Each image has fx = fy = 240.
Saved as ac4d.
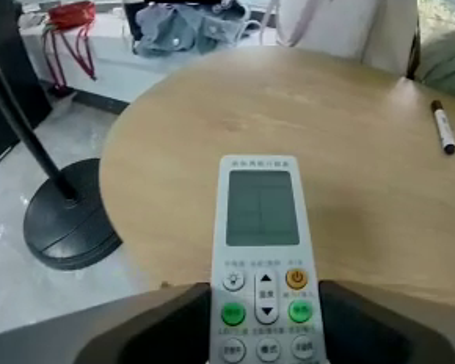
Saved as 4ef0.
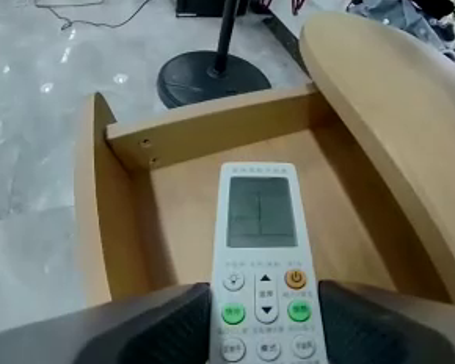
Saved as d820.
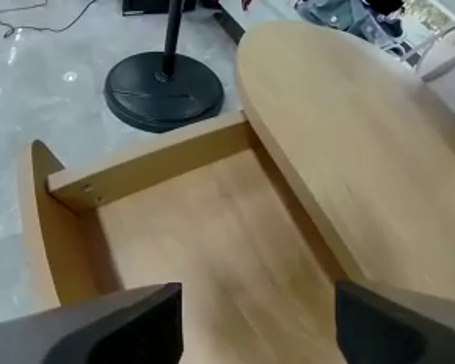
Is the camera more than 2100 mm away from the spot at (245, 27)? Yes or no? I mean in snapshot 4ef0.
no

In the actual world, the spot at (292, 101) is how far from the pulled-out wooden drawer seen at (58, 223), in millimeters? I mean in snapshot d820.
It's about 228 mm.

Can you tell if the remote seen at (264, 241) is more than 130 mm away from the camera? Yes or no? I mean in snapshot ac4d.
no

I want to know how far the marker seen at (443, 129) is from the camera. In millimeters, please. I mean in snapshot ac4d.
Its depth is about 250 mm.

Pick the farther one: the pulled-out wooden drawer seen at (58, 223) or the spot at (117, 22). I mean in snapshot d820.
The more distant is the spot at (117, 22).

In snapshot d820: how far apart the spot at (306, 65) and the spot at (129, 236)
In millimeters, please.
About 271 mm, straight-line.

